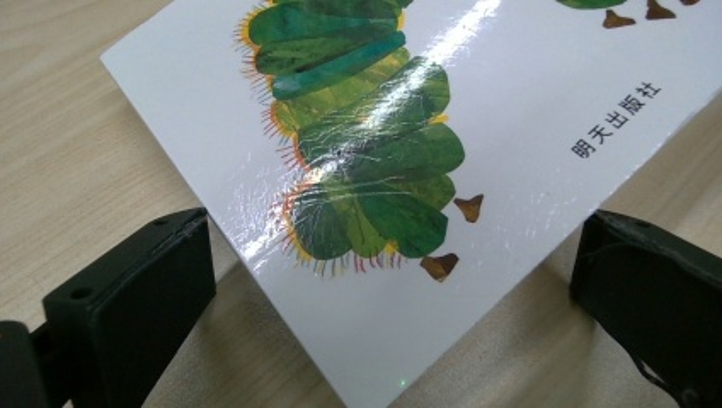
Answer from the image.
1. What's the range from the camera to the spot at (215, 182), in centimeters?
Somewhere near 8cm.
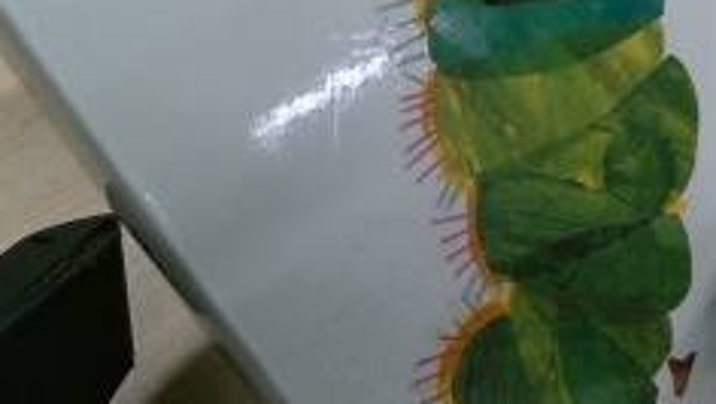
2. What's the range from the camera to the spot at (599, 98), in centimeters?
Somewhere near 8cm.
